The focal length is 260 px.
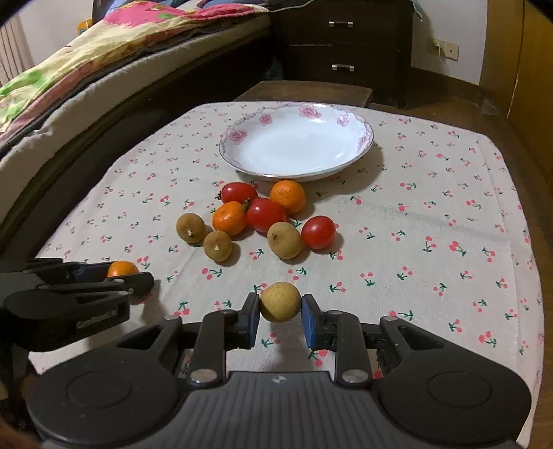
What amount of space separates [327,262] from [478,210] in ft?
0.60

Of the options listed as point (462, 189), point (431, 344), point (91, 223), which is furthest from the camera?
point (91, 223)

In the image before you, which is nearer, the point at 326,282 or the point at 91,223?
the point at 326,282

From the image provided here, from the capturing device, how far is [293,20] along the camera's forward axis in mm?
746

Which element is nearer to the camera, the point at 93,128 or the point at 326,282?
the point at 326,282

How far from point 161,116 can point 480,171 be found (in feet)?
1.94

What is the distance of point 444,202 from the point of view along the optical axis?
0.23 meters

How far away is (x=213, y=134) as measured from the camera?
15.17 inches

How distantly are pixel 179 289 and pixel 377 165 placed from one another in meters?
0.26

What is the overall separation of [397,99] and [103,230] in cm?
111.2

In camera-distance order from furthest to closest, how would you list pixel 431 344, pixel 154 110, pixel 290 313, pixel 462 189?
pixel 154 110, pixel 462 189, pixel 290 313, pixel 431 344

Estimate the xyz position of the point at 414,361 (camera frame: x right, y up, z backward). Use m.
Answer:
(0.037, -0.033, -0.058)

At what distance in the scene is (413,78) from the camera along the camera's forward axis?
1034 millimetres

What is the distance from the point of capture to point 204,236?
24.1cm

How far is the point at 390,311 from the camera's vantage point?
0.18m

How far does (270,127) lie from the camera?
345mm

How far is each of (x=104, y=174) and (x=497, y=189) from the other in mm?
570

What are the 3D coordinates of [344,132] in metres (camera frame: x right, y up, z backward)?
(0.087, 0.143, -0.313)

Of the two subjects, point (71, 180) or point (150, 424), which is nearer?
point (150, 424)

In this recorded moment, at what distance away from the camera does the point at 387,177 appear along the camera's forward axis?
0.27 metres

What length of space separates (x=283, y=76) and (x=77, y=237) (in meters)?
1.01

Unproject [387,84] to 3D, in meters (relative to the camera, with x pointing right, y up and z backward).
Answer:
(0.445, 0.641, -0.846)

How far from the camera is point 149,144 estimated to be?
39.3cm
